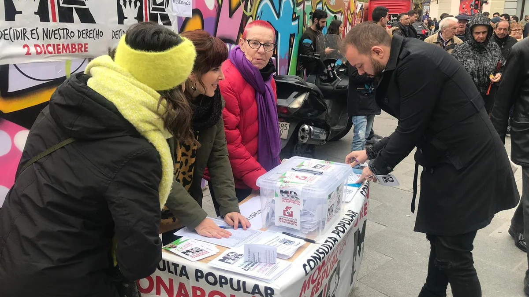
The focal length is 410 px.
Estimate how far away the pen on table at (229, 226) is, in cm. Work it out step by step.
Endpoints: (219, 227), (242, 226)
Real size ≈ 11.3 cm
Apparent size = √((242 − 219)² + (227 − 226)²) = 23 px
Distance from the camera = focal length × real size / apparent size = 410 × 11.3 / 23 = 201.4 cm
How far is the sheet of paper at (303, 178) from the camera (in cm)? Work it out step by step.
Endpoints: (282, 175), (318, 180)
Real size ≈ 17.7 cm
Apparent size = √((318 − 282)² + (180 − 175)²) = 36 px
Distance from the camera = focal length × real size / apparent size = 410 × 17.7 / 36 = 201.6 cm
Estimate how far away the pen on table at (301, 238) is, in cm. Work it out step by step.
Endpoints: (281, 232), (316, 242)
Real size ≈ 16.5 cm
Apparent size = √((316 − 281)² + (242 − 232)²) = 36 px
Distance from the camera = focal length × real size / apparent size = 410 × 16.5 / 36 = 187.9 cm
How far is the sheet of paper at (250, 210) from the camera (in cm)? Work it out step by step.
Endpoints: (252, 196), (254, 229)
Real size ≈ 17.8 cm
Apparent size = √((254 − 252)² + (229 − 196)²) = 33 px
Distance from the camera = focal length × real size / apparent size = 410 × 17.8 / 33 = 221.2 cm
